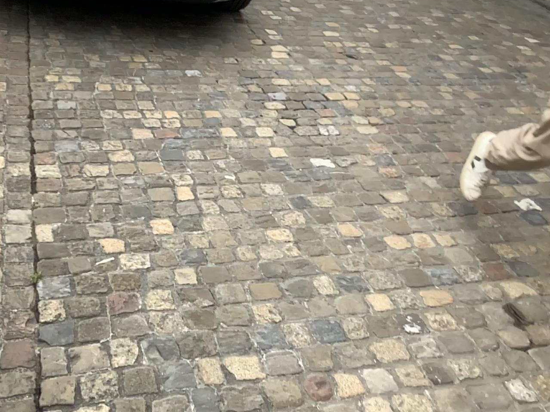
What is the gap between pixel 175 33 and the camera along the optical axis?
167 inches

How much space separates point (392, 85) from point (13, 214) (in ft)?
8.06

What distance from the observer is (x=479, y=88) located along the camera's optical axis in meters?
4.27

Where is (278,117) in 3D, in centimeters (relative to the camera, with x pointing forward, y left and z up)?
(337, -2, 43)

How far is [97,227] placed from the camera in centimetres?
233

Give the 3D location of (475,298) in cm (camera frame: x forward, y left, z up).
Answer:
(234, -66, -31)

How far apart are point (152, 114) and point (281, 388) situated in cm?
174

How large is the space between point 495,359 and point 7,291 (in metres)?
1.45

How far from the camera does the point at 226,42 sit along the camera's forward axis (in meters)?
4.22

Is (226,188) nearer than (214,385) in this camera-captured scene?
No

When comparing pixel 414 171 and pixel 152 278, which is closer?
pixel 152 278

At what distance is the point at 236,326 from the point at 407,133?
1.78 meters

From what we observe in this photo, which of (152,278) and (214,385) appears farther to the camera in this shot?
(152,278)

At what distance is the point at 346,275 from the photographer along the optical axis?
91.6 inches

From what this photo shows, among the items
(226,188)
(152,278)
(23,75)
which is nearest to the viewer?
(152,278)

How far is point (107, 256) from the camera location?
7.24ft

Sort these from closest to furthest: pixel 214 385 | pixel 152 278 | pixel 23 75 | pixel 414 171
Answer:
pixel 214 385 → pixel 152 278 → pixel 414 171 → pixel 23 75

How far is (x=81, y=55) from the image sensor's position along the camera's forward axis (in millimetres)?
3669

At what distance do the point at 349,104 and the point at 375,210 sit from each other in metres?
1.08

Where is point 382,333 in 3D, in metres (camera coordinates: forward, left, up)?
(2.09, -0.32, -0.38)

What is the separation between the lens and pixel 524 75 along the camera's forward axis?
473 centimetres

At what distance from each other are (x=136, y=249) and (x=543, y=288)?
1.40m

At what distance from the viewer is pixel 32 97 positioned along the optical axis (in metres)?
3.11
